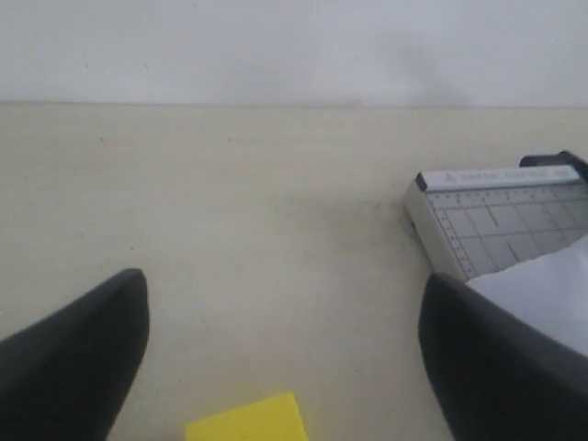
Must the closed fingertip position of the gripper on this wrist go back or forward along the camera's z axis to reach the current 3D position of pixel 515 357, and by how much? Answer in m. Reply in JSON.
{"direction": "back", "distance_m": 0.042}

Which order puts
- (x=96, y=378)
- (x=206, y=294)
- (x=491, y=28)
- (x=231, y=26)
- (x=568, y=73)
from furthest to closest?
1. (x=568, y=73)
2. (x=491, y=28)
3. (x=231, y=26)
4. (x=206, y=294)
5. (x=96, y=378)

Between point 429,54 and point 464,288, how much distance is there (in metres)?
0.421

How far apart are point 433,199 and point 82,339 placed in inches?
13.84

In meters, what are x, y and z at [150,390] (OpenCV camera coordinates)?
(-0.092, 0.127, 0.298)

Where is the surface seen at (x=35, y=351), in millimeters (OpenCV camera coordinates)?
(-41, 25, 74)

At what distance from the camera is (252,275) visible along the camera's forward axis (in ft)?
1.190

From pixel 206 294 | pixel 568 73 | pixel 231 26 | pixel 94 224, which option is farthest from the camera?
pixel 568 73

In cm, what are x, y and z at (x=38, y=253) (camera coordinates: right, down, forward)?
(-19.6, 4.1, 35.1)

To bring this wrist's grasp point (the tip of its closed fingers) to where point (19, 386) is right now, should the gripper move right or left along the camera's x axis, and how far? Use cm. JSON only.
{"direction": "left", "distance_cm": 3.8}

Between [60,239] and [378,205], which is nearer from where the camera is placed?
[60,239]

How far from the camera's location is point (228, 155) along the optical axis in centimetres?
44.5

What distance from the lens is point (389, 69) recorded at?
18.98 inches

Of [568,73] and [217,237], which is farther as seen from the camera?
[568,73]

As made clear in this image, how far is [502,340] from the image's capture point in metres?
0.084

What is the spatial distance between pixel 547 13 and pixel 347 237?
312 mm

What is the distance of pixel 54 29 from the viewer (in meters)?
0.391

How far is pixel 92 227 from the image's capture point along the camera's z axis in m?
0.372

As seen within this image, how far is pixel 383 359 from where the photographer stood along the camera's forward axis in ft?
1.090

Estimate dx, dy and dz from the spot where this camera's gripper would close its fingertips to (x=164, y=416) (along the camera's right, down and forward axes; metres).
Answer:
(-0.079, 0.111, 0.168)

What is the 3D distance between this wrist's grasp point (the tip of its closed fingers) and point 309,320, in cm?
23.3

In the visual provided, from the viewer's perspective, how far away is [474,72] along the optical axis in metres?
0.505

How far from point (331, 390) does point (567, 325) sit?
181mm

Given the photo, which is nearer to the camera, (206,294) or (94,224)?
(206,294)

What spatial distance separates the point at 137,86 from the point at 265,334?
11.04 inches

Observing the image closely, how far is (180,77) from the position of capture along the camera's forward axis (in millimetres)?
449

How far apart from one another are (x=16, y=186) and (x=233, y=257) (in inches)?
7.90
